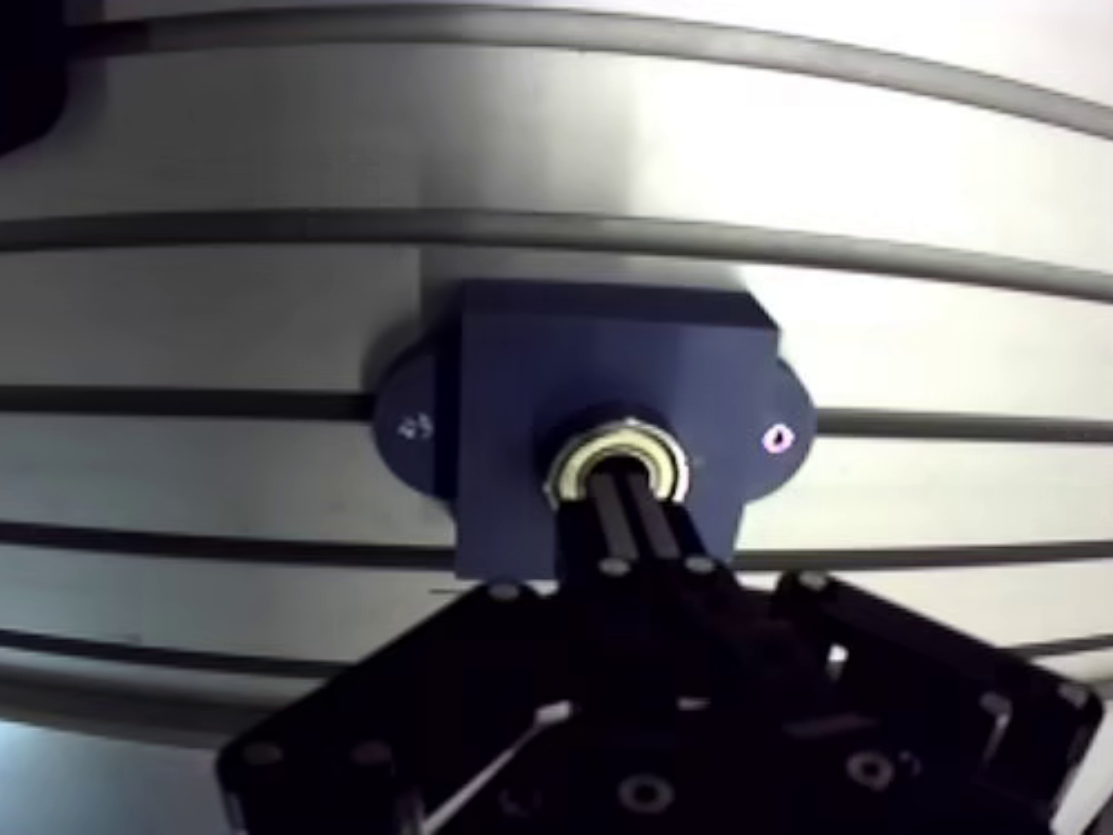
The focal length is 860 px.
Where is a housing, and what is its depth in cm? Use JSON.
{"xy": [607, 367], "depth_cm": 19.6}
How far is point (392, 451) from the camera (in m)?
0.222
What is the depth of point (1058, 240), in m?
0.198
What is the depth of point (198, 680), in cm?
28.1
